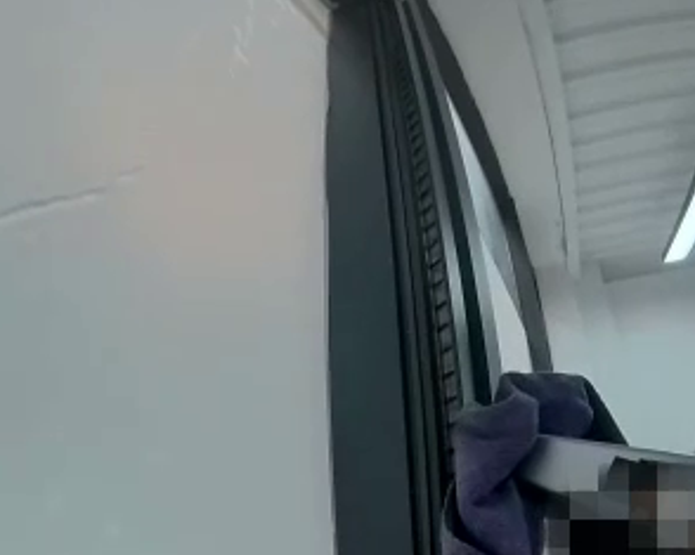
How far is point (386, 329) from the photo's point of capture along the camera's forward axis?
223 millimetres

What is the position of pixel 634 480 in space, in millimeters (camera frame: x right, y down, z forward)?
(121, 75, 105)

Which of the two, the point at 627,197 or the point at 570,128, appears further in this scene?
the point at 627,197

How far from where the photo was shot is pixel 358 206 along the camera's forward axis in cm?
28.2

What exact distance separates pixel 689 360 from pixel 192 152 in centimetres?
374.5

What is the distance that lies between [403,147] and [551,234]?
2.53 metres

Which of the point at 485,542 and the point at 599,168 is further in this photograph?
the point at 599,168

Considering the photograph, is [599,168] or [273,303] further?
[599,168]

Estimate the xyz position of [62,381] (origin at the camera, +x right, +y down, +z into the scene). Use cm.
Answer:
(-10.0, 2.9, 10.4)

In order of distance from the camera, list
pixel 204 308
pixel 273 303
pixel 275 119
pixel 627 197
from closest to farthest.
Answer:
pixel 204 308
pixel 273 303
pixel 275 119
pixel 627 197

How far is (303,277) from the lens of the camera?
0.25m

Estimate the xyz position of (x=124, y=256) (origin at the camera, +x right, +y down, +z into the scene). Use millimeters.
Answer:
(-93, -14, 143)

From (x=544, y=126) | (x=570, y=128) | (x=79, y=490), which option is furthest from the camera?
(x=570, y=128)

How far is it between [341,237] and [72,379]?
0.665ft

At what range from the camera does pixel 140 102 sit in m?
0.18

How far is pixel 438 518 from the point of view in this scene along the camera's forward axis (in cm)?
15.7

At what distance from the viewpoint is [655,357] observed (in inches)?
97.34

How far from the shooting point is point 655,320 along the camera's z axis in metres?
2.62

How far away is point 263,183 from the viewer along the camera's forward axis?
24.3cm

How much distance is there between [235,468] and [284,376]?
0.206 ft

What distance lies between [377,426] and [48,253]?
18.2 cm

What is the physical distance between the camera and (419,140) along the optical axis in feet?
0.97

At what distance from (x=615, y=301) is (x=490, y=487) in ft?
11.96
